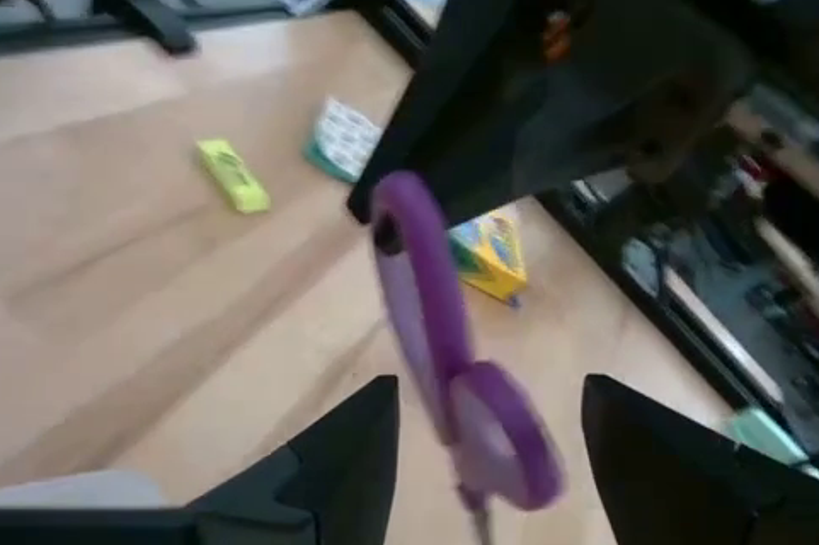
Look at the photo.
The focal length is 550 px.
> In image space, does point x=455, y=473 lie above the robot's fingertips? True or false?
False.
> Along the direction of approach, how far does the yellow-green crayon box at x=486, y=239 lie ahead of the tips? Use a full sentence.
Looking down the gripper's axis, the fingertips are behind the yellow-green crayon box at x=486, y=239 by 314 millimeters.
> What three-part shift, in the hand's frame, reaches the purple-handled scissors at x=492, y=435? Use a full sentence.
Getting the fingertips onto the purple-handled scissors at x=492, y=435 requires moving 0 millimeters right, 5 millimeters down and 6 millimeters back.
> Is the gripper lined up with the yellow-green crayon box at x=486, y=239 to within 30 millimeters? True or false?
False
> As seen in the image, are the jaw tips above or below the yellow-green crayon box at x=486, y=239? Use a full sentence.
The jaw tips appear below the yellow-green crayon box at x=486, y=239 in the image.
